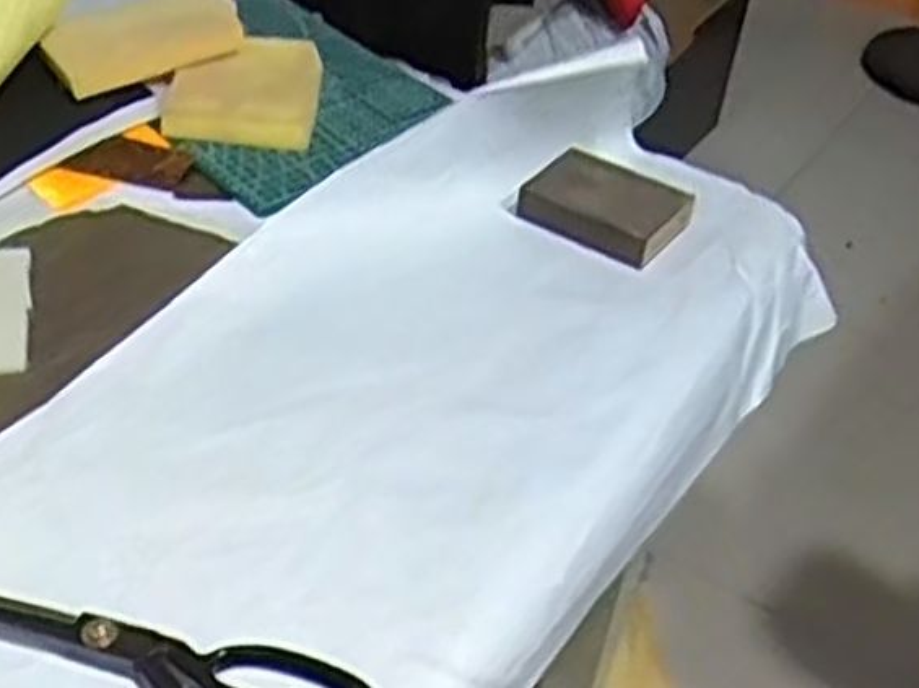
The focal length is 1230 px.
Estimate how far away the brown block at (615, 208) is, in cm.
83.9
